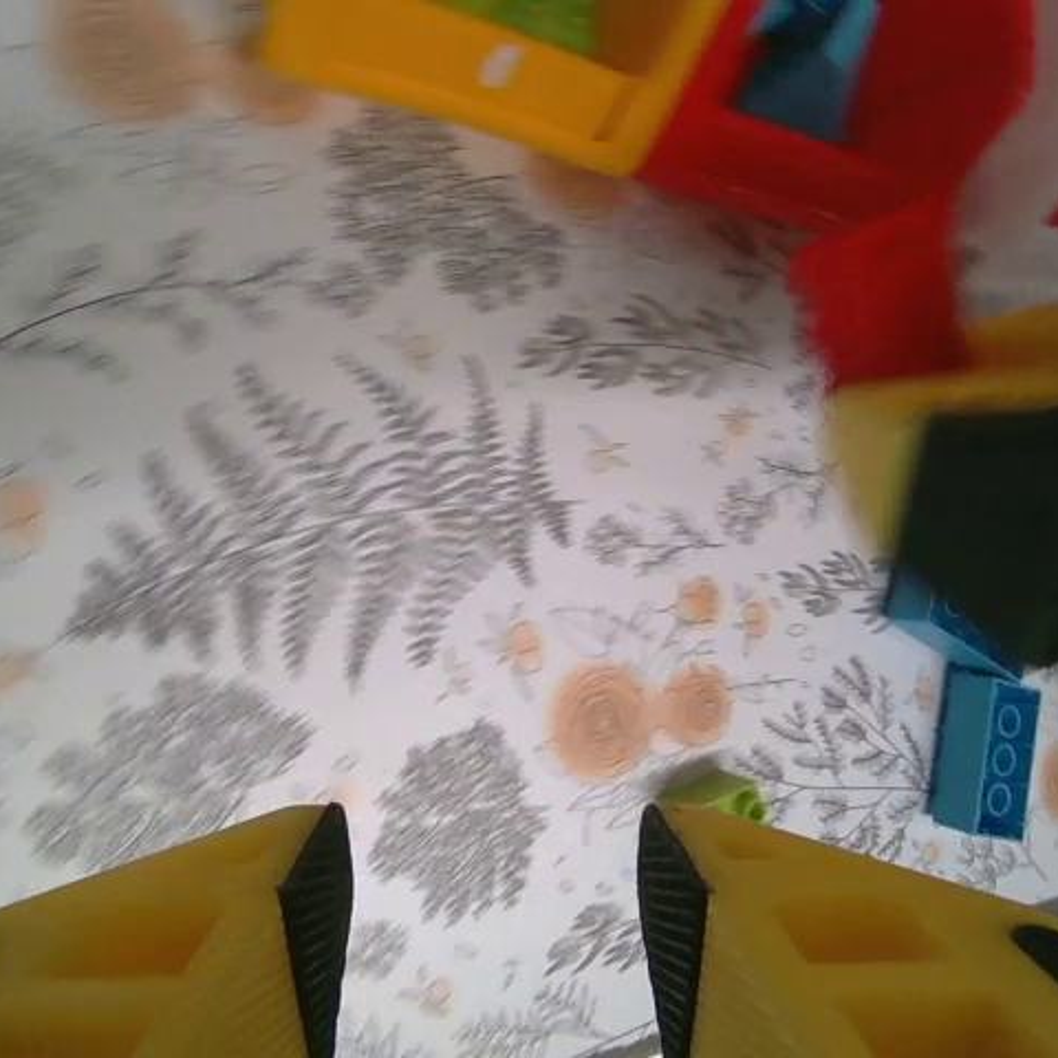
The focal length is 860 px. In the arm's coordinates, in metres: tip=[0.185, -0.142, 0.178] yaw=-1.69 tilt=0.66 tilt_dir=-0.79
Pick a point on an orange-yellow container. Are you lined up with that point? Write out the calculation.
Orange-yellow container: at (435, 60)
Spot straight below the gripper: (236, 682)
Error right in the image: about 0.045 m
Error up in the image: about 0.171 m
Image right, in the arm's axes = (cos(yaw), sin(yaw)) = (cos(-1.69), sin(-1.69)) = (-0.119, -0.993)
Image up, in the arm's axes = (-sin(yaw), cos(yaw)) = (0.993, -0.119)
Move = error right * image right + error up * image up = 0.045 * (-0.119, -0.993) + 0.171 * (0.993, -0.119) = (0.164, -0.065) m
Goal = tip + move = (0.185, -0.142) + (0.164, -0.065) = (0.349, -0.207) m
Length of the move = sqrt(0.164^2 + (-0.065)^2) = 0.176 m
Lined up (within 0.02 m)? 0.176 >= 0.02, so no
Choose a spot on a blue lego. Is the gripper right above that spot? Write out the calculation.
Blue lego: at (803, 82)
Spot straight below the gripper: (236, 682)
Error right in the image: about 0.186 m
Error up in the image: about 0.198 m
Image right, in the arm's axes = (cos(yaw), sin(yaw)) = (cos(-1.69), sin(-1.69)) = (-0.119, -0.993)
Image up, in the arm's axes = (-sin(yaw), cos(yaw)) = (0.993, -0.119)
Move = error right * image right + error up * image up = 0.186 * (-0.119, -0.993) + 0.198 * (0.993, -0.119) = (0.174, -0.208) m
Goal = tip + move = (0.185, -0.142) + (0.174, -0.208) = (0.359, -0.350) m
Length of the move = sqrt(0.174^2 + (-0.208)^2) = 0.271 m
Lined up (within 0.02 m)? 0.271 >= 0.02, so no
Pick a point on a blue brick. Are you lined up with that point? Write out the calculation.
Blue brick: at (984, 759)
Spot straight below the gripper: (236, 682)
Error right in the image: about 0.288 m
Error up in the image: about -0.048 m
Image right, in the arm's axes = (cos(yaw), sin(yaw)) = (cos(-1.69), sin(-1.69)) = (-0.119, -0.993)
Image up, in the arm's axes = (-sin(yaw), cos(yaw)) = (0.993, -0.119)
Move = error right * image right + error up * image up = 0.288 * (-0.119, -0.993) + (-0.048) * (0.993, -0.119) = (-0.082, -0.280) m
Goal = tip + move = (0.185, -0.142) + (-0.082, -0.280) = (0.103, -0.422) m
Length of the move = sqrt((-0.082)^2 + (-0.280)^2) = 0.292 m
Lined up (within 0.02 m)? 0.292 >= 0.02, so no
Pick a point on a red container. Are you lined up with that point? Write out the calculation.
Red container: at (948, 65)
Spot straight below the gripper: (236, 682)
Error right in the image: about 0.244 m
Error up in the image: about 0.211 m
Image right, in the arm's axes = (cos(yaw), sin(yaw)) = (cos(-1.69), sin(-1.69)) = (-0.119, -0.993)
Image up, in the arm's axes = (-sin(yaw), cos(yaw)) = (0.993, -0.119)
Move = error right * image right + error up * image up = 0.244 * (-0.119, -0.993) + 0.211 * (0.993, -0.119) = (0.180, -0.267) m
Goal = tip + move = (0.185, -0.142) + (0.180, -0.267) = (0.365, -0.409) m
Length of the move = sqrt(0.180^2 + (-0.267)^2) = 0.322 m
Lined up (within 0.02 m)? 0.322 >= 0.02, so no
